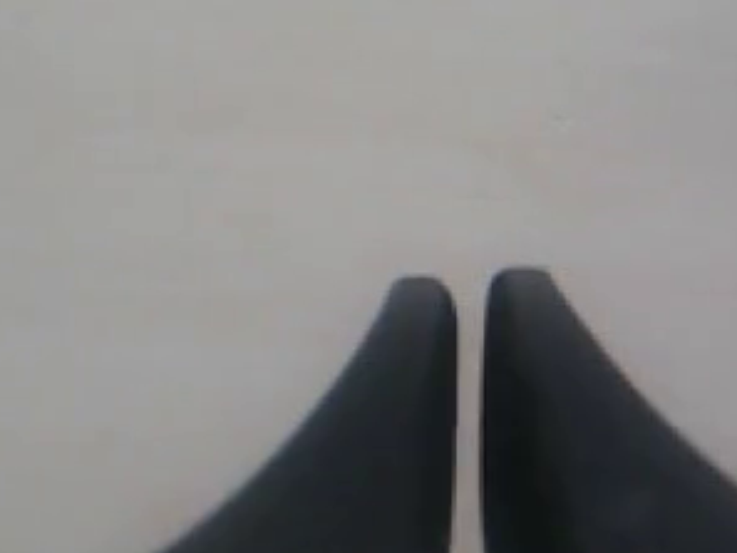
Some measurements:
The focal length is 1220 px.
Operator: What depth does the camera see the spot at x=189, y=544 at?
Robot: Somewhere near 0.072 metres.
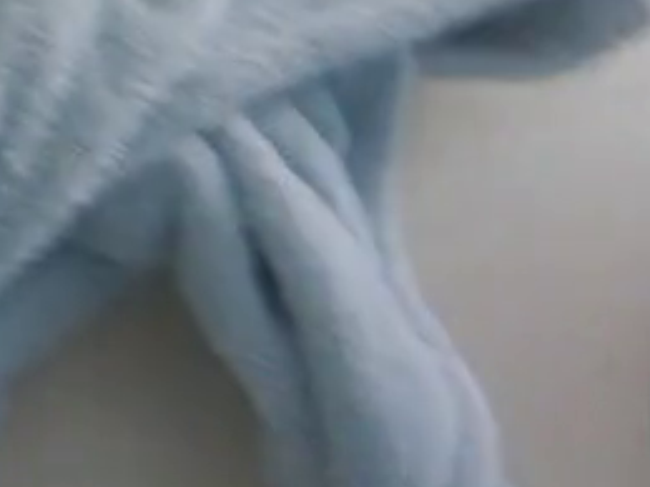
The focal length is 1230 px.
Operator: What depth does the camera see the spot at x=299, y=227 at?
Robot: Somewhere near 0.308 metres.
